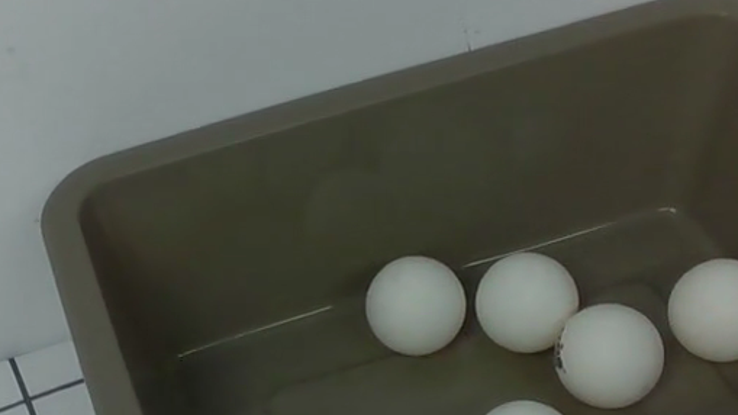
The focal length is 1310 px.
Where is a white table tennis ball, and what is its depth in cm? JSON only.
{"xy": [611, 350], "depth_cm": 48.8}
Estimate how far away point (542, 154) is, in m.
0.541
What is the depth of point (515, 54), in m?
0.513
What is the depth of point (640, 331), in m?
0.491
